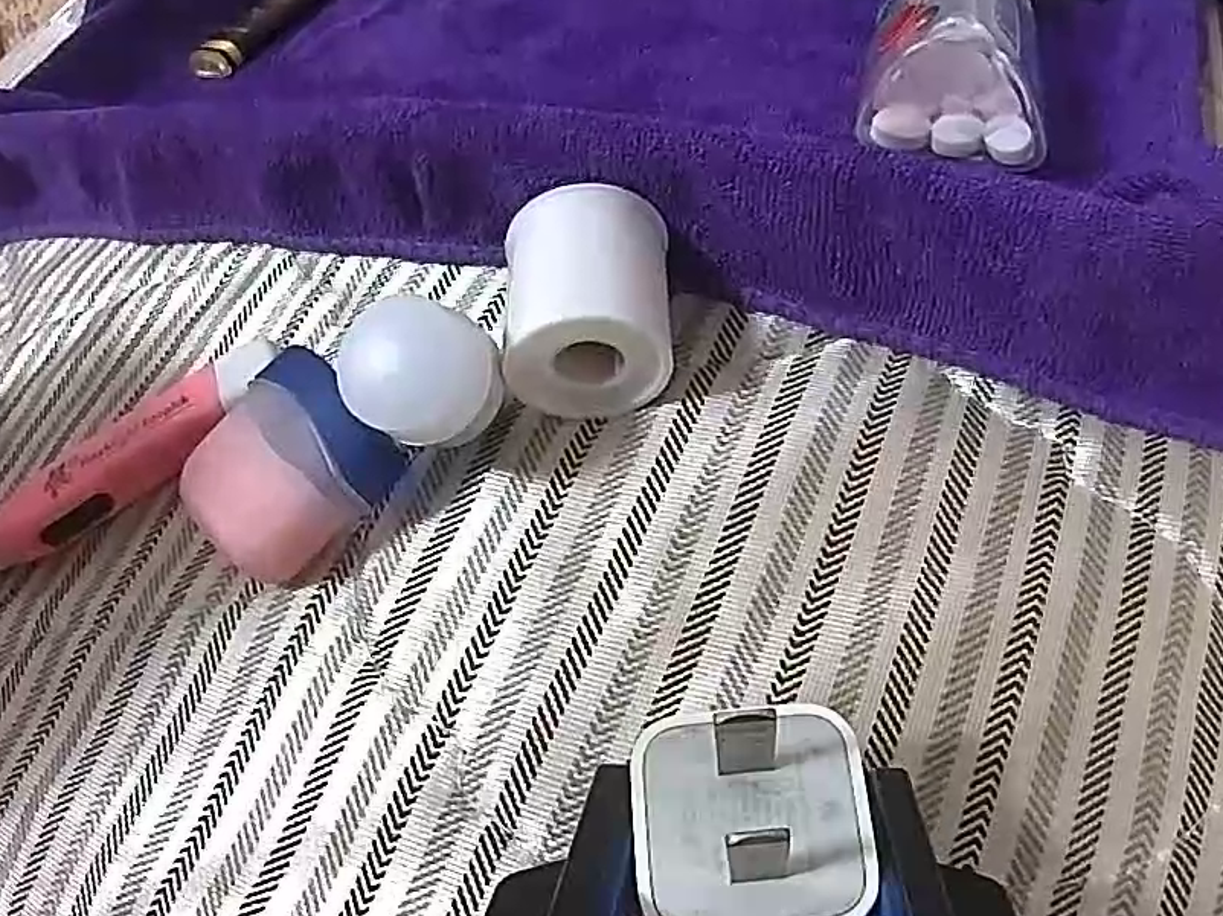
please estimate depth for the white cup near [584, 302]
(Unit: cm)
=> about 14.3 centimetres
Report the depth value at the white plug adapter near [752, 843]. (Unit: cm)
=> about 9.8 centimetres
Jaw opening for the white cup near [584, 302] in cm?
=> about 2.7 centimetres
